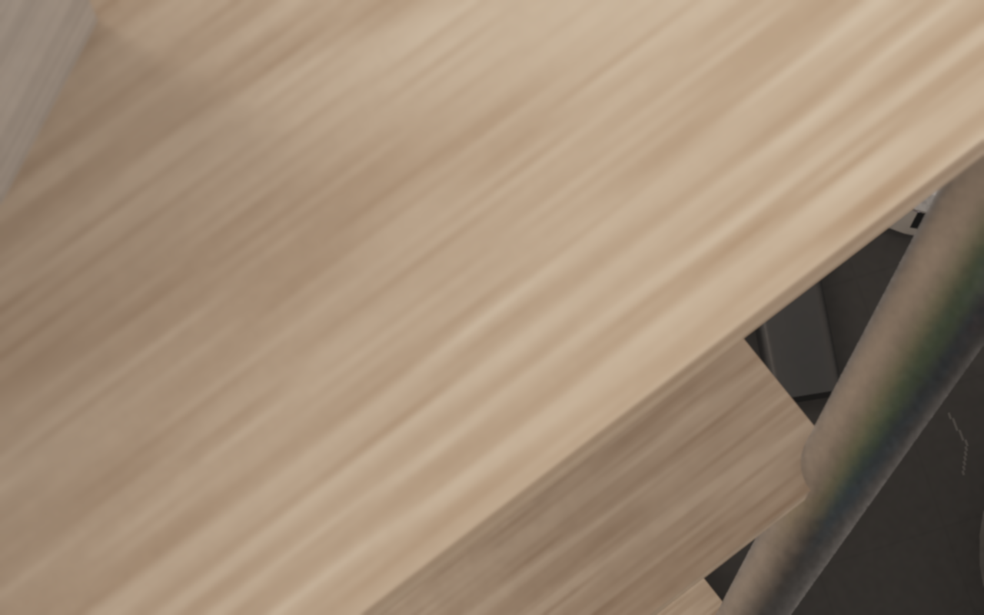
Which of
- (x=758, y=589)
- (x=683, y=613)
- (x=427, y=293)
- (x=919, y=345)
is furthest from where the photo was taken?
(x=683, y=613)

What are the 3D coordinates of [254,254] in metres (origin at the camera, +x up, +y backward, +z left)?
(0.006, -0.334, 0.026)

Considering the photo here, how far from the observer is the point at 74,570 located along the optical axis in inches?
12.86

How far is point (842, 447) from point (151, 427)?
0.235 meters

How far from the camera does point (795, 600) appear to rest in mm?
734

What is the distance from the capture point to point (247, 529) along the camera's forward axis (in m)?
0.327

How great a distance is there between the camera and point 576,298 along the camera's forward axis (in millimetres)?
333

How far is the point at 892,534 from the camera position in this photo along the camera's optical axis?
86.7 centimetres

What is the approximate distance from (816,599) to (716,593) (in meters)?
0.028

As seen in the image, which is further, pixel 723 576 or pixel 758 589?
pixel 723 576

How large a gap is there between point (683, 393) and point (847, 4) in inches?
10.32

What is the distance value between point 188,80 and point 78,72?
0.47 inches

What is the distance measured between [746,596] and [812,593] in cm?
12.0

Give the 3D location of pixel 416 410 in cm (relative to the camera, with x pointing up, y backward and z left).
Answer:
(-1.1, -33.0, 0.8)

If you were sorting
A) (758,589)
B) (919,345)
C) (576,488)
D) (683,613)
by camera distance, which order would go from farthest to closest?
(683,613) > (758,589) > (576,488) > (919,345)

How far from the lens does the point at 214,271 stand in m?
0.334

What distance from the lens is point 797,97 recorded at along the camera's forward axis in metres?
0.338

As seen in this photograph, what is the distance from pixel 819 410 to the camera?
0.875 meters

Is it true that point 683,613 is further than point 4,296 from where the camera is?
Yes

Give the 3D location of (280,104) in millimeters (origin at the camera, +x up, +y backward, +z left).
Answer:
(22, -338, 23)

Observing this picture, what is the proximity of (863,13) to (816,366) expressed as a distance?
53.3cm

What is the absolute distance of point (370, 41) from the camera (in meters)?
0.339

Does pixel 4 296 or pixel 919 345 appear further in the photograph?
pixel 919 345
